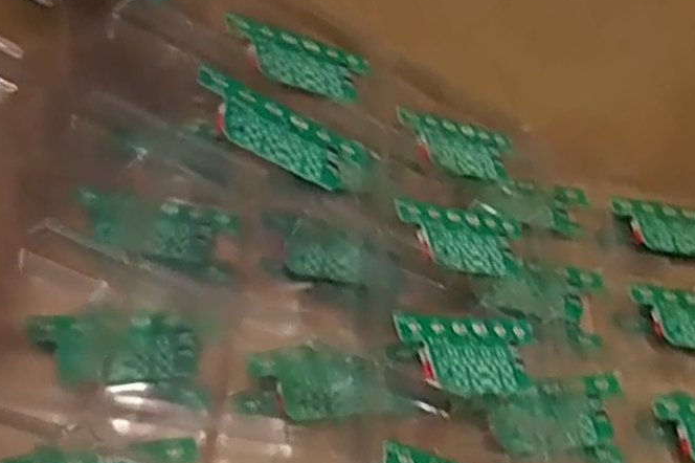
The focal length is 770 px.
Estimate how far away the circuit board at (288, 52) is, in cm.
60.0
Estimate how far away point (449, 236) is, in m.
0.590
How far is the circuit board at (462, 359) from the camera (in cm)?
53.5
